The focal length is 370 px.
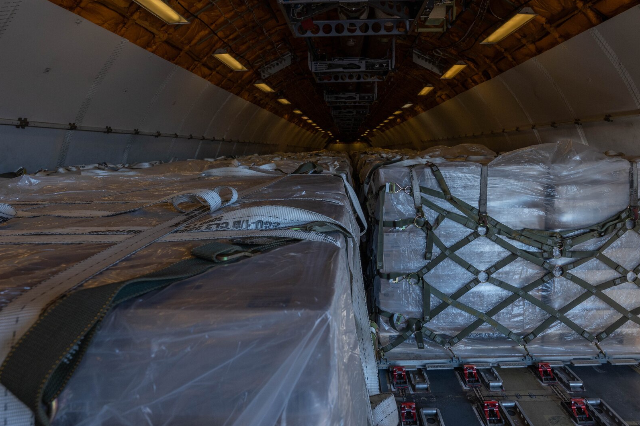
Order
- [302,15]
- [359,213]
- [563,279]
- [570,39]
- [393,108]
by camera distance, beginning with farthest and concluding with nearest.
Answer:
[393,108] → [570,39] → [302,15] → [563,279] → [359,213]

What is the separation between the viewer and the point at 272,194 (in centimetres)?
249

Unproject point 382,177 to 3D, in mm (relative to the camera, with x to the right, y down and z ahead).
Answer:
(621, -342, 3561)

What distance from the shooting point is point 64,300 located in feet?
2.54

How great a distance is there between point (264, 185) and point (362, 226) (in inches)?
70.6

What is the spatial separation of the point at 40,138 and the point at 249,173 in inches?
213

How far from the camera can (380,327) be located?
12.4 feet

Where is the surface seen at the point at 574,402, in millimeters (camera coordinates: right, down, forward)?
(2256, 1679, 3071)

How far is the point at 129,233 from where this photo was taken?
1.49 metres

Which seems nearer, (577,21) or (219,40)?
(577,21)

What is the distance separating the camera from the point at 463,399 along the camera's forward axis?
3356 mm

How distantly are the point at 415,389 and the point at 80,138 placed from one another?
7.99 metres

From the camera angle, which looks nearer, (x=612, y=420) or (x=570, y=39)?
(x=612, y=420)

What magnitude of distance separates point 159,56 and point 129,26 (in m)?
1.32

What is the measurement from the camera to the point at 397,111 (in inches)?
793

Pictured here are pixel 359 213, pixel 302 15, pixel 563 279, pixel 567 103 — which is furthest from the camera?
pixel 567 103

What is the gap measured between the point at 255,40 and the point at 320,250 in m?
9.93

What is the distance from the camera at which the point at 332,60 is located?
28.3 feet

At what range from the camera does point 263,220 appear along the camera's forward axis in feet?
4.46

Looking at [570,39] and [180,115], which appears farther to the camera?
[180,115]

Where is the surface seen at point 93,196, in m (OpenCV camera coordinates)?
(-1.55, -0.11, 2.68)

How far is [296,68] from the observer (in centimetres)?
1335

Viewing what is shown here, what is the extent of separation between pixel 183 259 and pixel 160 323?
0.26 m
